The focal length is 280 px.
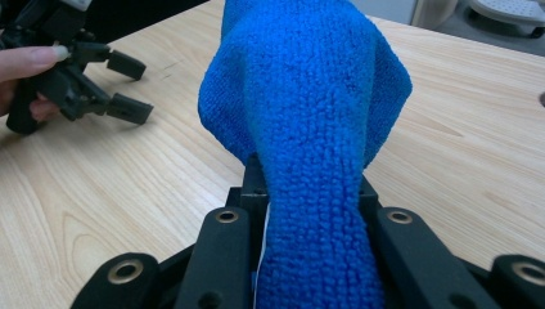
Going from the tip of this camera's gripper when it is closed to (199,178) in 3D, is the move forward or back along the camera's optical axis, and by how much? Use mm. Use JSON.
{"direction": "forward", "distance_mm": 133}

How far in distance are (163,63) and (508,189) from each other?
1.326 feet

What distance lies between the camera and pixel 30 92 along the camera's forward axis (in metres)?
0.281

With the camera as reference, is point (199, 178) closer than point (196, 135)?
Yes

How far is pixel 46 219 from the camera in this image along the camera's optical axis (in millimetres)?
228

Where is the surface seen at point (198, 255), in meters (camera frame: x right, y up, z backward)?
(-0.015, -0.021, -0.057)

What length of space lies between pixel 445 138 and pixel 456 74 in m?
0.114

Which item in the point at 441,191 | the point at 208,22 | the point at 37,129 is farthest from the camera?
the point at 208,22

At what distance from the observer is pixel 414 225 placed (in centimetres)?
6.7

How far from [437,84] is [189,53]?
0.323m

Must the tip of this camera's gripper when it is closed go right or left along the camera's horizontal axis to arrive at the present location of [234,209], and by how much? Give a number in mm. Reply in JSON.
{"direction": "left", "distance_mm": 19}

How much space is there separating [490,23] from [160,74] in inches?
75.20

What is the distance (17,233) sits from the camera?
22.2 centimetres

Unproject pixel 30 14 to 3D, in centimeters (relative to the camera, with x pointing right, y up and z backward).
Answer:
(-19.9, 11.5, -22.9)

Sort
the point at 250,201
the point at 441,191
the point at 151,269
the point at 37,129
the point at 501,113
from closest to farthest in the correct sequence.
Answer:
the point at 151,269 < the point at 250,201 < the point at 441,191 < the point at 501,113 < the point at 37,129

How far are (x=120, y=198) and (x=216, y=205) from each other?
0.281ft

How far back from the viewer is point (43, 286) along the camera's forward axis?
19.1 cm

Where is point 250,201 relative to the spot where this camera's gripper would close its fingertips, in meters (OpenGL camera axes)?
(-0.015, -0.007, 0.032)

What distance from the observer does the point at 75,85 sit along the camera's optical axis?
24.9 centimetres

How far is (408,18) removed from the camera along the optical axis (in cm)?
133.8

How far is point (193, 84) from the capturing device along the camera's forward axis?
34.6 centimetres

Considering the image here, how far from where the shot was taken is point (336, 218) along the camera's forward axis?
71 millimetres

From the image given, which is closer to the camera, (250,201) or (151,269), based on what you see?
(151,269)

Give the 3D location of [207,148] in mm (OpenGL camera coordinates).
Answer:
(-62, 5, -268)

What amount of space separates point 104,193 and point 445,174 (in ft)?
0.945

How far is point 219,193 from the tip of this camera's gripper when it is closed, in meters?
0.133

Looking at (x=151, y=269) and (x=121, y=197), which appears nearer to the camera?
(x=151, y=269)
